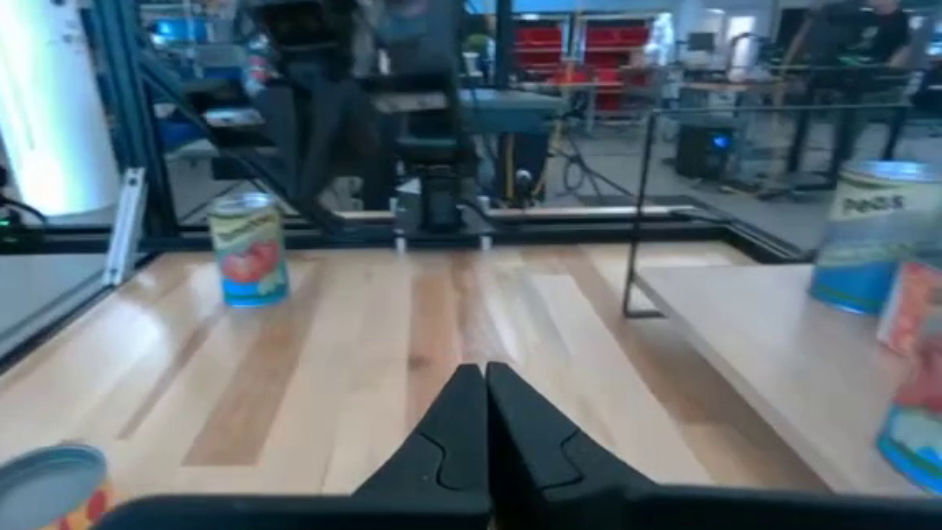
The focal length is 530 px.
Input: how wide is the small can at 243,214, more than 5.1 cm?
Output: Yes.
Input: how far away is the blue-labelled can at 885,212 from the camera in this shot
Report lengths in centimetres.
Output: Close to 35.6 cm.
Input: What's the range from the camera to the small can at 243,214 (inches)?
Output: Around 19.5 in.
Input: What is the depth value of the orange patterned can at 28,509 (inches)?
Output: Approximately 10.1 in.
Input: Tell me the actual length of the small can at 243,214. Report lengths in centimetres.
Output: I make the small can at 243,214 about 10.8 cm.
